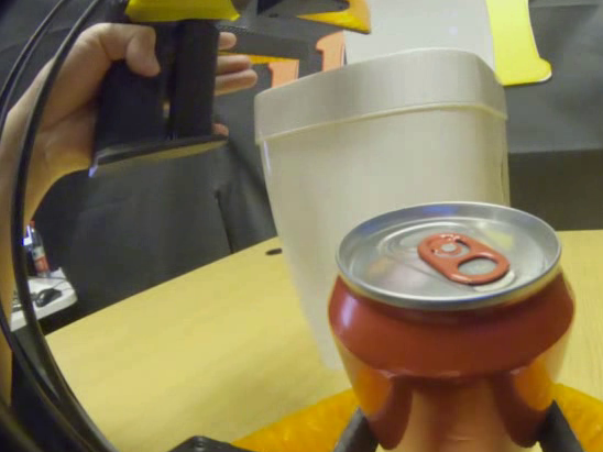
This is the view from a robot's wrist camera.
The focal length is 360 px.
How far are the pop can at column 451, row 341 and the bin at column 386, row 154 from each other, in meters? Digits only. 0.189
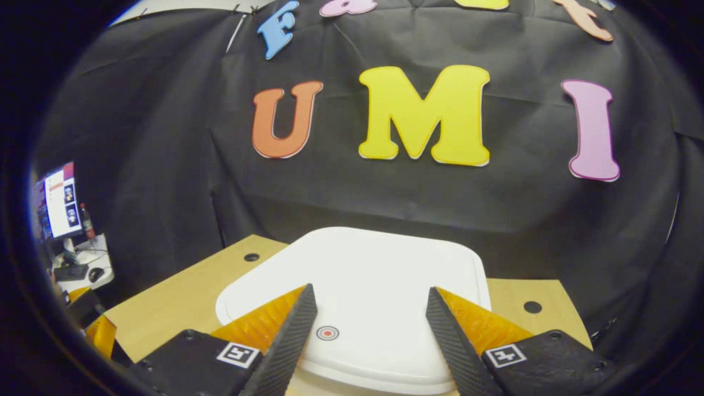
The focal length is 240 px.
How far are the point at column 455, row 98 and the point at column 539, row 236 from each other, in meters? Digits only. 0.458
